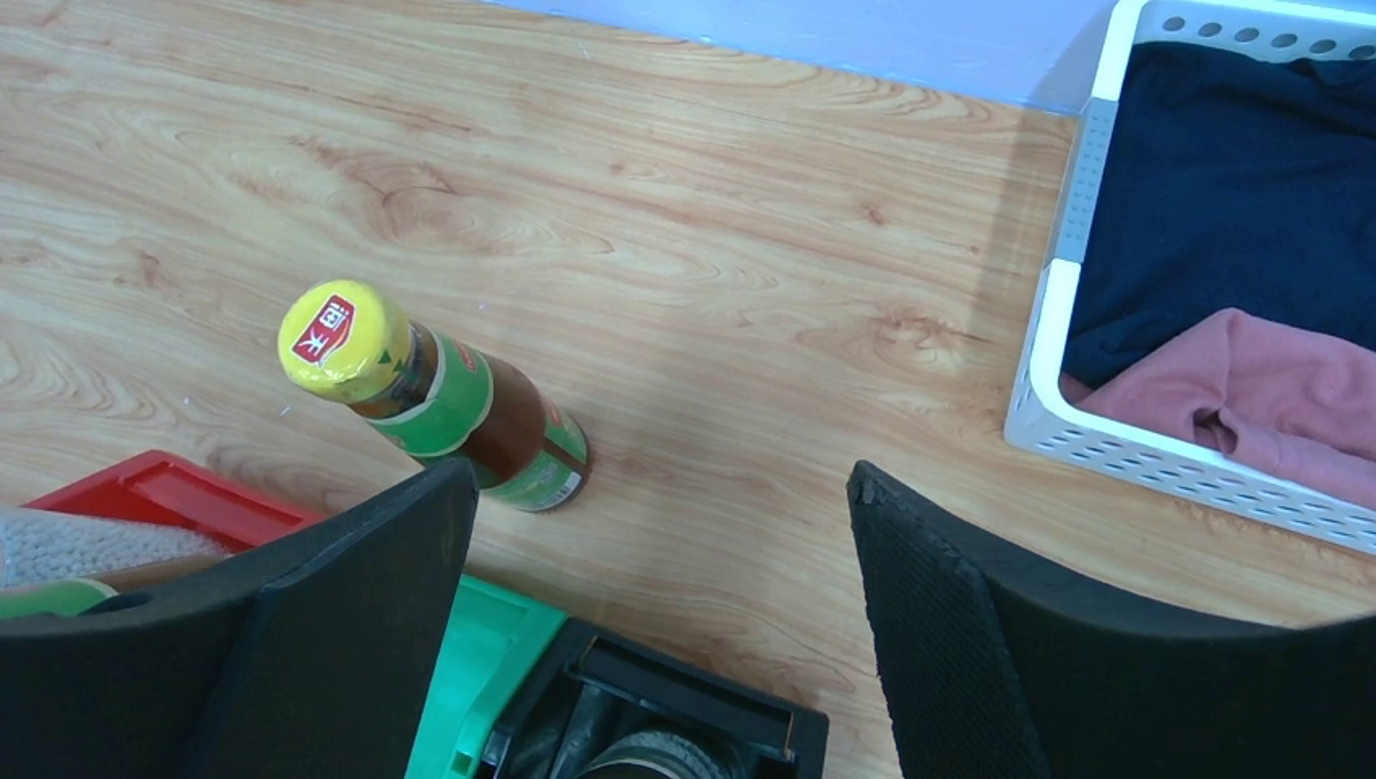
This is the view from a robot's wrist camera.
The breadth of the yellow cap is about 33 millimeters.
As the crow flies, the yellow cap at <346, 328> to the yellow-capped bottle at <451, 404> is 46 millimeters.
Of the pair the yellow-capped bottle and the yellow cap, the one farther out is the yellow-capped bottle.
